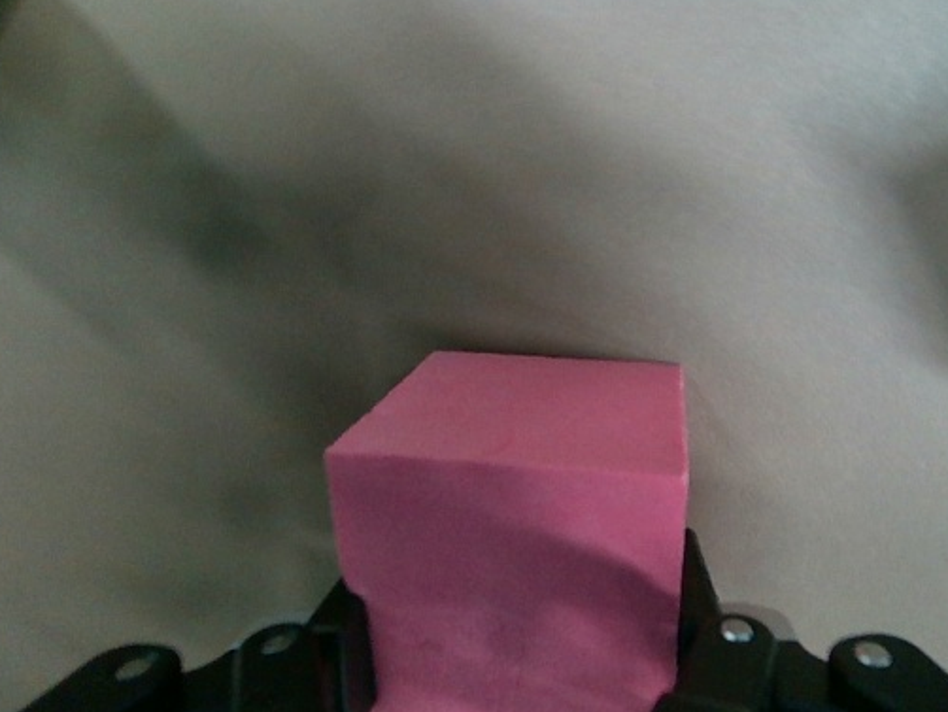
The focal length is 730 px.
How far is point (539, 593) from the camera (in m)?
0.11
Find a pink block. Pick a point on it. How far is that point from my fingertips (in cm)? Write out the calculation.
Where the fingertips would meet: pixel (532, 561), depth ≈ 16.4 cm
Pink block: pixel (510, 486), depth ≈ 11.0 cm
Ahead = object depth - fingertip depth = 11.0 - 16.4 = -5.4 cm
Right of the fingertips ≈ 0.0 cm
Down from the fingertips ≈ -3.1 cm
Distance = sqrt(ahead^2 + right^2 + down^2) = sqrt((-5.4)^2 + 0.0^2 + (-3.1)^2) = 6.2 cm
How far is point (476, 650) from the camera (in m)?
0.12
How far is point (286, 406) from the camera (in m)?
0.19
